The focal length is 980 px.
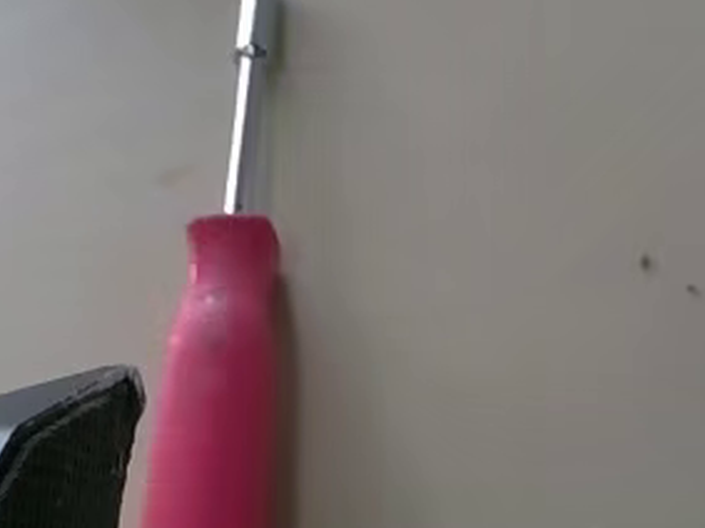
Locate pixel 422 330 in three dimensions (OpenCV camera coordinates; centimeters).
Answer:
(1.4, 1.3, 19.5)

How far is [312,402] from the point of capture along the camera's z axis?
7.39 inches

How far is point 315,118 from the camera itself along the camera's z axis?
0.231m

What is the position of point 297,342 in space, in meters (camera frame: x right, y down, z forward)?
(-0.011, 0.016, 0.196)

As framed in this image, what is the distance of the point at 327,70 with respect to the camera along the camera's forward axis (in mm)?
239

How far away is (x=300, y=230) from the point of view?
212 millimetres

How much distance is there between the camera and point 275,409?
186mm

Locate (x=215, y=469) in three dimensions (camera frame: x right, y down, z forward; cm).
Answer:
(-2.3, 3.4, 16.0)

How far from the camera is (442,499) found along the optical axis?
0.172 metres

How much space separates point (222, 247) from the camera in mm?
193

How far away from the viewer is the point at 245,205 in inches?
8.46

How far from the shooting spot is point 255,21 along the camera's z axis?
0.245m
